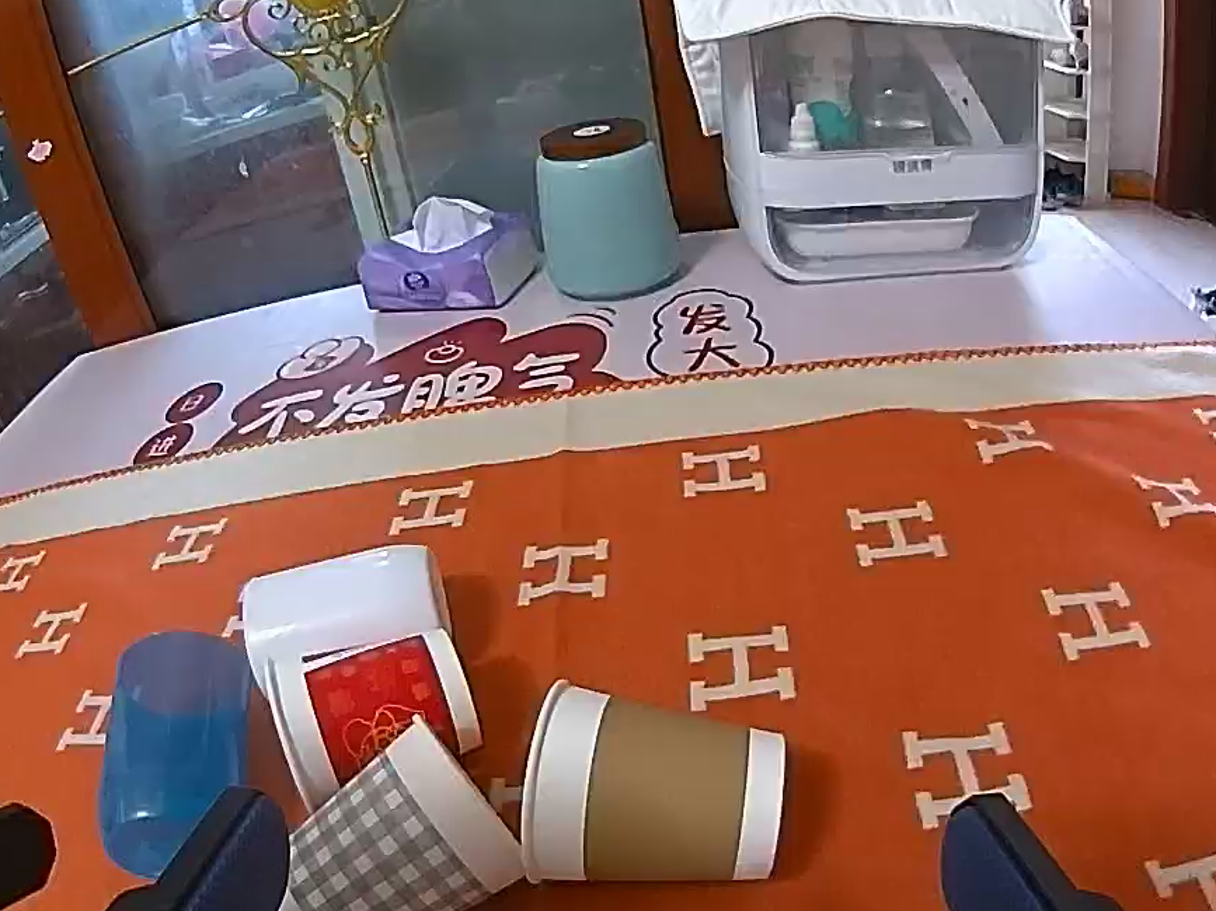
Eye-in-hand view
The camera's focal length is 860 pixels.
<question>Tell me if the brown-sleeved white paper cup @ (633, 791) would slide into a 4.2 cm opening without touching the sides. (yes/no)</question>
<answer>No</answer>
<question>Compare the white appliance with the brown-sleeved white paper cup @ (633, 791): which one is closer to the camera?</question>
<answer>The brown-sleeved white paper cup</answer>
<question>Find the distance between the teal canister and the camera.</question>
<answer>64.2 cm</answer>
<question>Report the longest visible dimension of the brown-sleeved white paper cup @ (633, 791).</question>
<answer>8.7 cm</answer>
